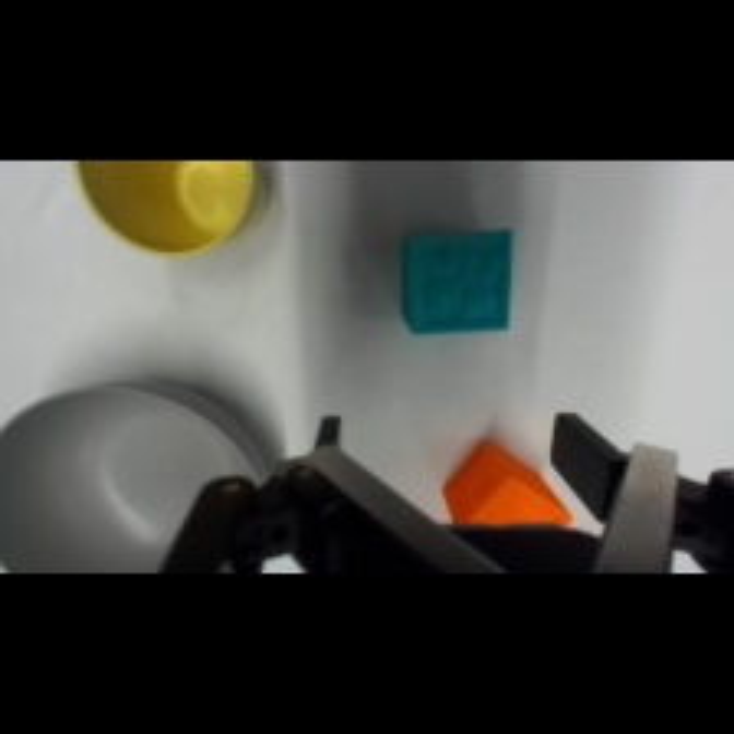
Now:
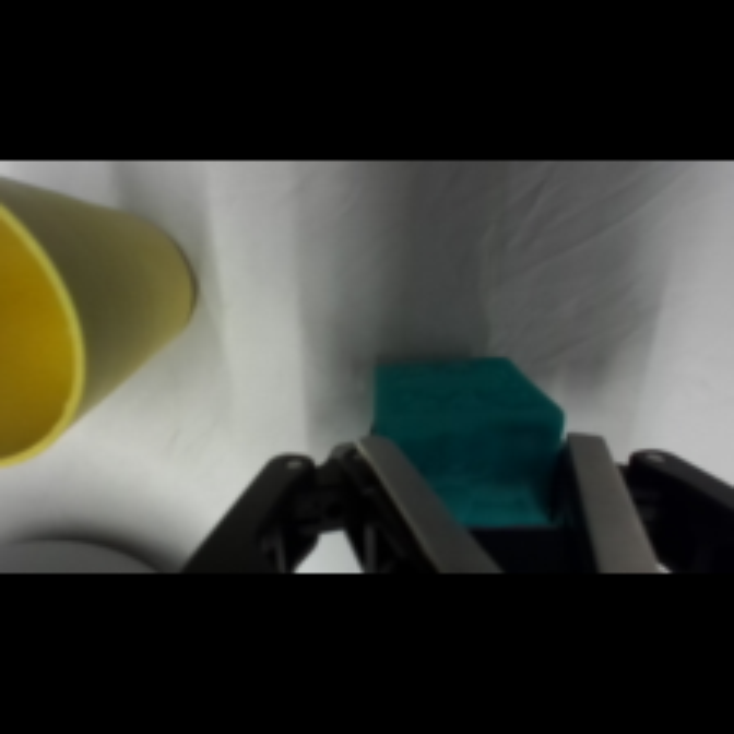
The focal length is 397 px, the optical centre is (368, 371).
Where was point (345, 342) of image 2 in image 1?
[365, 234]
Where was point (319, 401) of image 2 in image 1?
[346, 277]
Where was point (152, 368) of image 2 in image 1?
[231, 254]
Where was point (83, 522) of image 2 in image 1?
[166, 378]
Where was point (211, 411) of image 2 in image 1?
[271, 285]
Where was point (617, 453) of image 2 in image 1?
[540, 313]
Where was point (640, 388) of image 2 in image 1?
[551, 266]
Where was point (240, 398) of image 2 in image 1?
[292, 275]
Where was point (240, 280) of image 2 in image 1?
[298, 190]
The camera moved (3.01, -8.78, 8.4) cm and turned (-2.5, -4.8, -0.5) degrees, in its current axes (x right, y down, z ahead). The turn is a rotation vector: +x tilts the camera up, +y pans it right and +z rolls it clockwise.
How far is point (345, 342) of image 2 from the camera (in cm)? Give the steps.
In image 1: (365, 234)
Lens distortion: small
With the camera's turn undone = (365, 234) rotated by (2.5, 4.8, 0.5) degrees = (400, 214)
Shift in y = 214 − 342 = -128 px
Pixels from centre = 214 − 371 = -157 px
Depth = (focal length × move down − pixels from centre × move ahead) ÷ shift = (397 × (-8.78) − (-157) × 8.4) ÷ (-128) = (-3485.66 − (-1318.8)) ÷ (-128) = -2166.86 ÷ (-128) = 16.9 cm
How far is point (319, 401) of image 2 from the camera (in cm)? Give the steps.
In image 1: (346, 277)
Lens distortion: small
With the camera's turn undone = (346, 277) rotated by (2.5, 4.8, 0.5) degrees = (380, 259)
Shift in y = 259 − 401 = -142 px
Pixels from centre = 259 − 371 = -112 px
Depth = (focal length × move down − pixels from centre × move ahead) ÷ shift = (397 × (-8.78) − (-112) × 8.4) ÷ (-142) = (-3485.66 − (-940.8)) ÷ (-142) = -2544.86 ÷ (-142) = 17.9 cm
